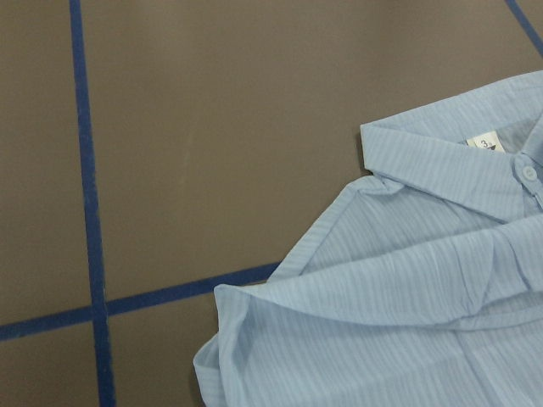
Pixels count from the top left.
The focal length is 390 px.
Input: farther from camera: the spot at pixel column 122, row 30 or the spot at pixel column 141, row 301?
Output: That would be the spot at pixel column 122, row 30.
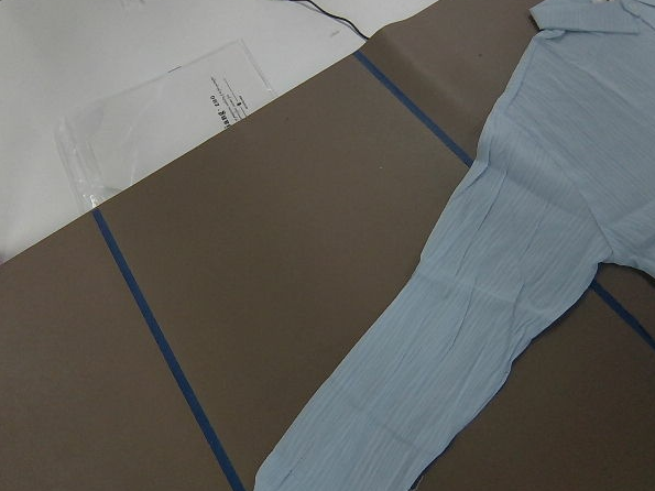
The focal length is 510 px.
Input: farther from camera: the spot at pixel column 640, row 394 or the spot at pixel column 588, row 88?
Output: That would be the spot at pixel column 588, row 88.
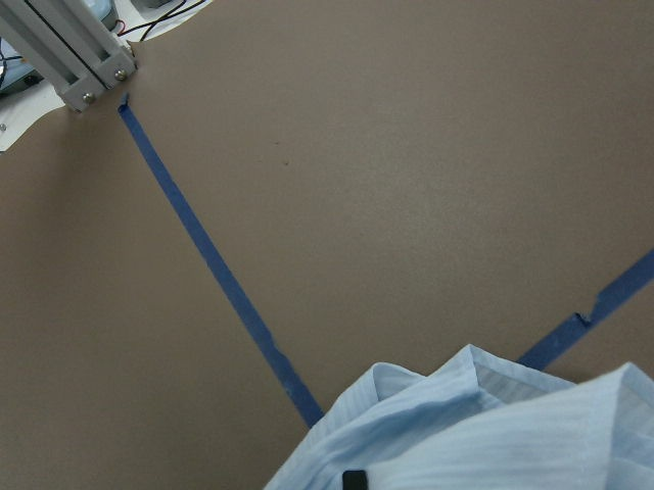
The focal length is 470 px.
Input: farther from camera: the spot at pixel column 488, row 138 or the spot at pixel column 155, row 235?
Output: That would be the spot at pixel column 155, row 235.
